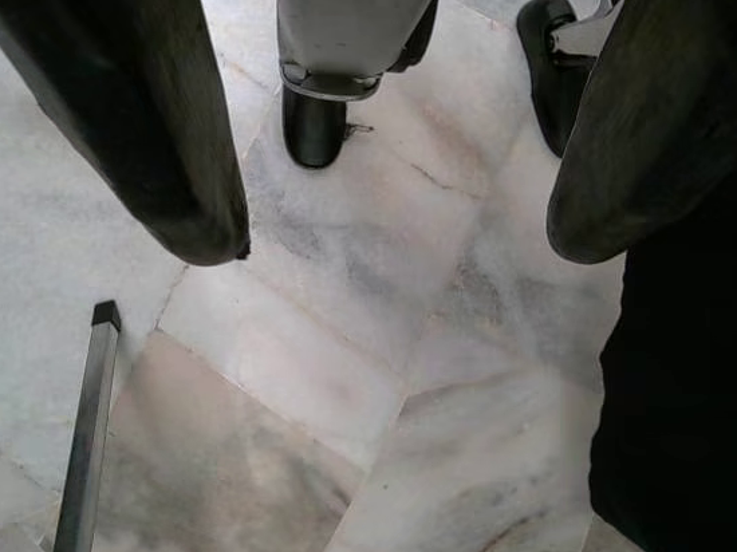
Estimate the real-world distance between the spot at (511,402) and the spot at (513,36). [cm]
43.7 cm
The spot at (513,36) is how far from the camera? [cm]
62.2 cm
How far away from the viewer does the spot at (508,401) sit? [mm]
656 mm
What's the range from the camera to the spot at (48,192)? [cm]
59.1 cm
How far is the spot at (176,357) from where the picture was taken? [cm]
61.1 cm
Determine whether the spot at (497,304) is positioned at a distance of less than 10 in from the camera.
no
